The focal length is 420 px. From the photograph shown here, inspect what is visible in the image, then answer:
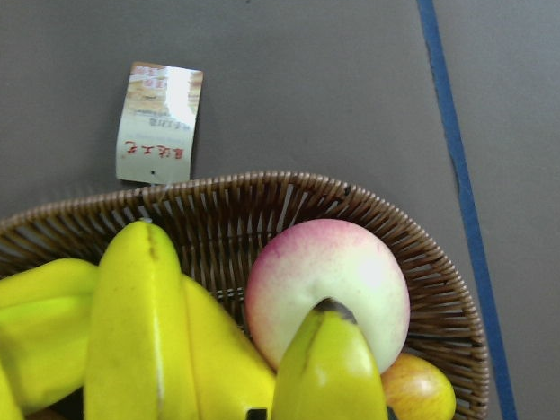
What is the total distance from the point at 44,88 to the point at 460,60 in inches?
10.13

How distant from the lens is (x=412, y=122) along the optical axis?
262 millimetres

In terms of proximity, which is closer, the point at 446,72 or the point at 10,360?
the point at 10,360

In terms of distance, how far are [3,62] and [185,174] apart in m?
0.128

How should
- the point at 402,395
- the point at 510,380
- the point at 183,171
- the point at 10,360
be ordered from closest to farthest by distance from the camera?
the point at 10,360, the point at 402,395, the point at 183,171, the point at 510,380

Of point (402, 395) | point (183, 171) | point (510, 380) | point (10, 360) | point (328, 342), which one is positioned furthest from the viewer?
point (510, 380)

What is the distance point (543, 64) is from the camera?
0.267 m

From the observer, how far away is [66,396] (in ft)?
0.621

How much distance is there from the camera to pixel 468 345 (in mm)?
227

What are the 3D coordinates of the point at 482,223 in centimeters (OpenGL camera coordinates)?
(13.0, -0.9, -26.6)

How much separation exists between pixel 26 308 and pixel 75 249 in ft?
0.159

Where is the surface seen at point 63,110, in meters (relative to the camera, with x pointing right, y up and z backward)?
(-0.130, 0.060, -0.249)

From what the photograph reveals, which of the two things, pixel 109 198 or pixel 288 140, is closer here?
pixel 109 198

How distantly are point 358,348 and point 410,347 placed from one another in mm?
141

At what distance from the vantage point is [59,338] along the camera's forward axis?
18.8cm

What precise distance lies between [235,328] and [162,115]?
0.130m

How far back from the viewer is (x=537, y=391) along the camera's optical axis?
270 mm

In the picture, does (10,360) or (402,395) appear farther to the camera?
(402,395)

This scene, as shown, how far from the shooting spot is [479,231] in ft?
0.873

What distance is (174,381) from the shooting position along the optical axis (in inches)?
6.41

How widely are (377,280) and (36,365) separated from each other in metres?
0.157

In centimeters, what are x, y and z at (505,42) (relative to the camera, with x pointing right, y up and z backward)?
(14.5, 10.8, -26.5)

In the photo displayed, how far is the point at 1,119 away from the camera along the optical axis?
24.7 centimetres
